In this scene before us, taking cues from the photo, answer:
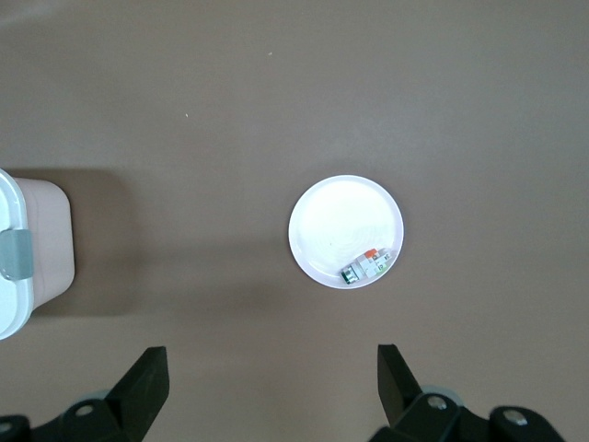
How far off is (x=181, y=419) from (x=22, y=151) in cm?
54.3

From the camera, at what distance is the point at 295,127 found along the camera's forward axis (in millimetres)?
579

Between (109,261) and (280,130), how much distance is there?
37.0 centimetres

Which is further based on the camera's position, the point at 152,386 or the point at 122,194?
the point at 122,194

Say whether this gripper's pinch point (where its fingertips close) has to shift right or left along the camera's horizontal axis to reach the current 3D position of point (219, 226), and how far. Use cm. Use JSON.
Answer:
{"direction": "left", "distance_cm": 11.9}

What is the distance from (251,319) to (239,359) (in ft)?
0.25

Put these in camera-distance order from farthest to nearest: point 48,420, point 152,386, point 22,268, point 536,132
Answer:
1. point 48,420
2. point 536,132
3. point 22,268
4. point 152,386

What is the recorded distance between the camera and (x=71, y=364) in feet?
2.08

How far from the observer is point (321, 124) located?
22.73 inches

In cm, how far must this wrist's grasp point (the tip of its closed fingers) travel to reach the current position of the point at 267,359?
49.2

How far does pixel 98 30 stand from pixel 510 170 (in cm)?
70.7

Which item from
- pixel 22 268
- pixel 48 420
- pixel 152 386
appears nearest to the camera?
pixel 152 386

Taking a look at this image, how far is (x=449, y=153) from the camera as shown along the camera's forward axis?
1.885 ft

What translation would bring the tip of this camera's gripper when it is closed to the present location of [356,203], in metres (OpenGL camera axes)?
(0.109, 0.090, -0.422)

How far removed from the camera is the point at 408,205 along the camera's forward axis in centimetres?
58.6

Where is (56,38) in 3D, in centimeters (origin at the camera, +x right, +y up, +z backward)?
(-39.4, 30.2, -57.9)

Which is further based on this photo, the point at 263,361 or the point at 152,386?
the point at 263,361

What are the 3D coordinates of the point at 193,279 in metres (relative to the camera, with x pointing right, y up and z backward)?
(-0.177, -0.098, -0.611)

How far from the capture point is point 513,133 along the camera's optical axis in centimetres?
56.7

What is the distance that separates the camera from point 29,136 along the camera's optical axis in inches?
23.49

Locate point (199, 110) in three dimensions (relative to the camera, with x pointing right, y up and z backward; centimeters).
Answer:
(-15.9, 18.3, -58.2)

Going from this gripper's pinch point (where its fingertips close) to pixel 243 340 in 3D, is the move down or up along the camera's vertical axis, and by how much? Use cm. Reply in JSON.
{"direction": "down", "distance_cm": 14.5}

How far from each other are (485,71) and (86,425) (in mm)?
655

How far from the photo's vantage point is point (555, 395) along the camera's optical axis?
23.94 inches

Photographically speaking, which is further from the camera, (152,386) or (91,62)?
(91,62)

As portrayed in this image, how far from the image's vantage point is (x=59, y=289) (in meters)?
0.57

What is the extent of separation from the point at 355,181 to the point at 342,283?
0.549 feet
